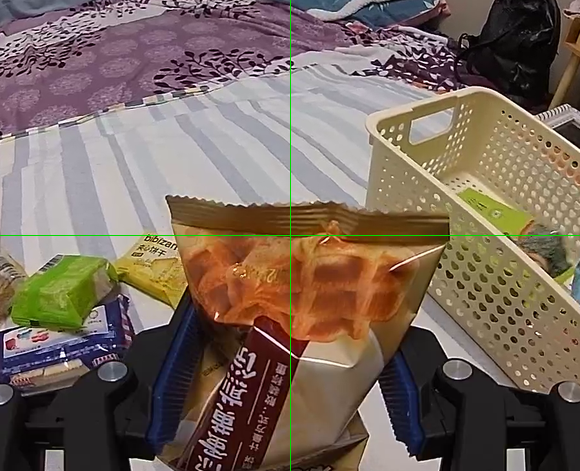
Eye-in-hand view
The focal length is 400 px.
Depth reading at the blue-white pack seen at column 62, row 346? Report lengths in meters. I'd say 0.234 m.
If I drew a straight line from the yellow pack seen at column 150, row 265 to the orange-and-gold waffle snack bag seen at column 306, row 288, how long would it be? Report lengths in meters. Approximately 0.240 m.
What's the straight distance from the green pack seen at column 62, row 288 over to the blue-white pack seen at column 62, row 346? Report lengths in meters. It's about 0.041 m.
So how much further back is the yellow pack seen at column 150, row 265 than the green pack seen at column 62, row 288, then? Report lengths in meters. Close to 0.061 m.
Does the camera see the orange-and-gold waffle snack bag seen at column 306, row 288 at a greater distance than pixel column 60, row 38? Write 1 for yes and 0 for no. 0
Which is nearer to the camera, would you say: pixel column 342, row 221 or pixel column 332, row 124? Pixel column 342, row 221 is the nearer one.
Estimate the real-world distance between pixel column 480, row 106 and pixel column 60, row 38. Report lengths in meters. Around 1.065 m.
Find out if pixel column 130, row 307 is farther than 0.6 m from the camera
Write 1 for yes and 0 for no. 0
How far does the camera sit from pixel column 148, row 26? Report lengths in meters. It's 0.943 m away.
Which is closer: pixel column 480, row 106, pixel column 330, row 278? The closer one is pixel column 330, row 278.
